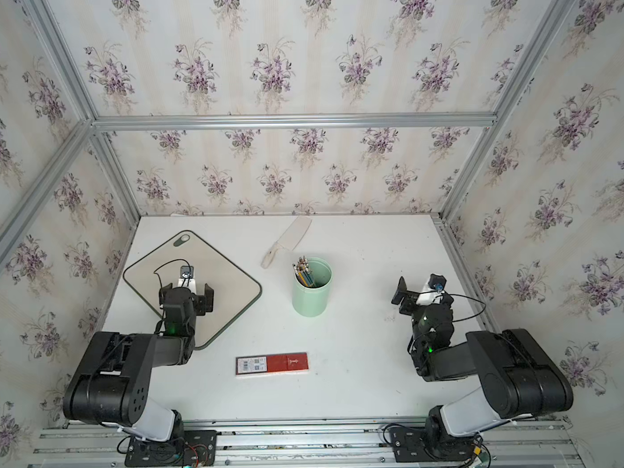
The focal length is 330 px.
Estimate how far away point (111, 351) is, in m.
0.516
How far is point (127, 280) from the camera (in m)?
1.034
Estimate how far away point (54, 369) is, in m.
0.836
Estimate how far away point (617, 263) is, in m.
0.682
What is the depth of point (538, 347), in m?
0.499
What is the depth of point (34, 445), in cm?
74.4
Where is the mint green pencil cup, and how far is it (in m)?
(308, 301), 0.888 m
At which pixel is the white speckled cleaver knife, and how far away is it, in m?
(289, 240), 1.162 m
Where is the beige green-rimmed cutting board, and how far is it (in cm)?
(234, 291), 100.7 cm
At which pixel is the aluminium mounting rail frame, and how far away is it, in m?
(263, 465), 0.732 m
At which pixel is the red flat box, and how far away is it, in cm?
(246, 365), 86.0 cm
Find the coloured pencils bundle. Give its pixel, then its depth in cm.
(305, 276), 86.2 cm
